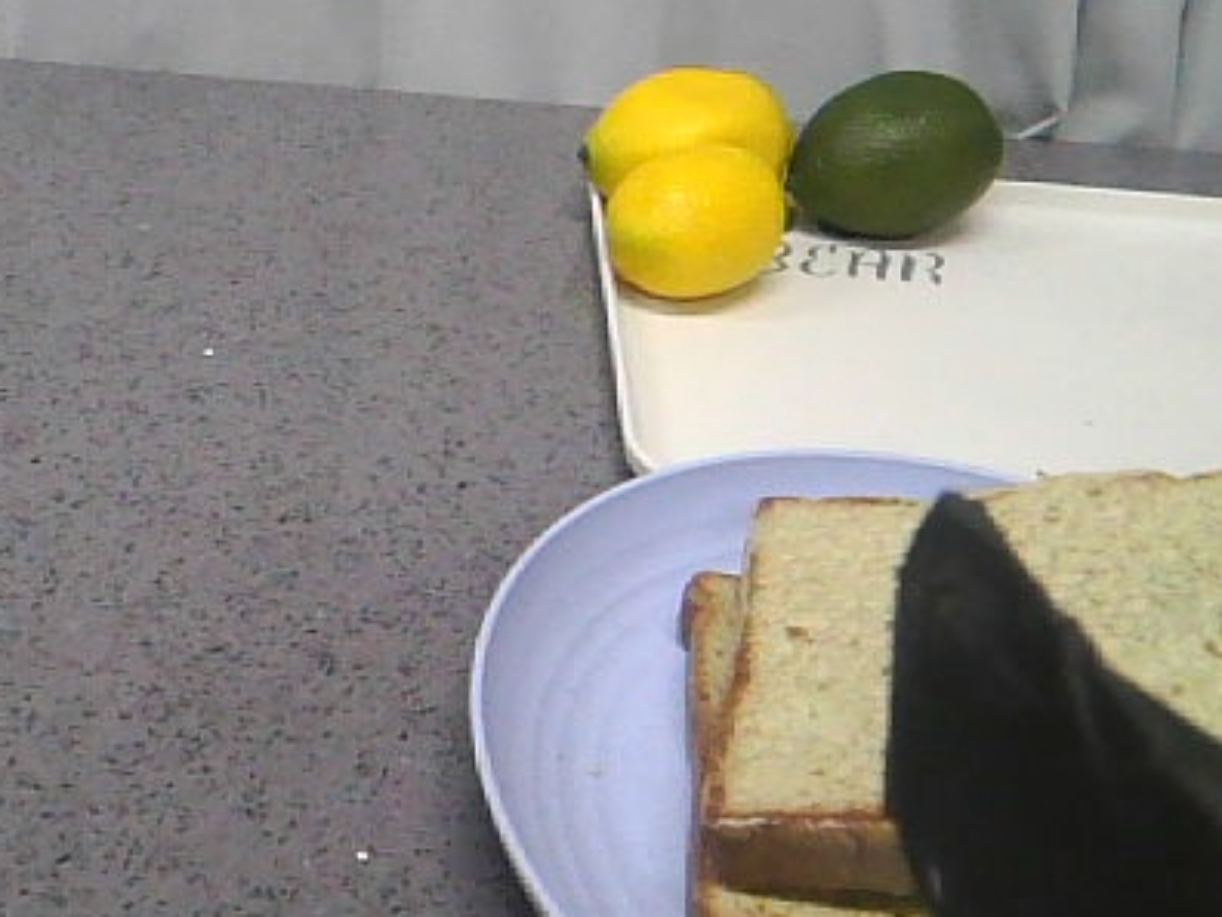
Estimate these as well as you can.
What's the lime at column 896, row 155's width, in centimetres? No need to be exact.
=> about 8 centimetres
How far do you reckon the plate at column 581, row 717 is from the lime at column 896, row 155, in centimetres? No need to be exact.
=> about 32 centimetres
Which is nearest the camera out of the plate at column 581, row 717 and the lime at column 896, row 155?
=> the plate
